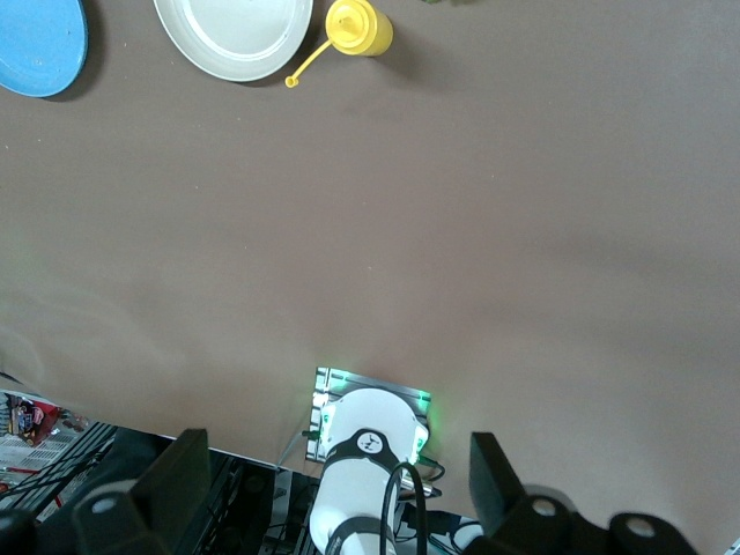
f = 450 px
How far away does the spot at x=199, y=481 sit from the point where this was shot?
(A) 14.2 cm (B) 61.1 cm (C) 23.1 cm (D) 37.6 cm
(A)
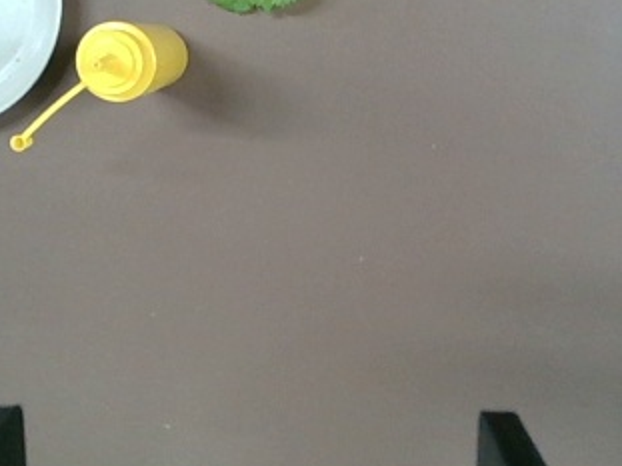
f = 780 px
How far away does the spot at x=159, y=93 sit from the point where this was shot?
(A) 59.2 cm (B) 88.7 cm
(A)
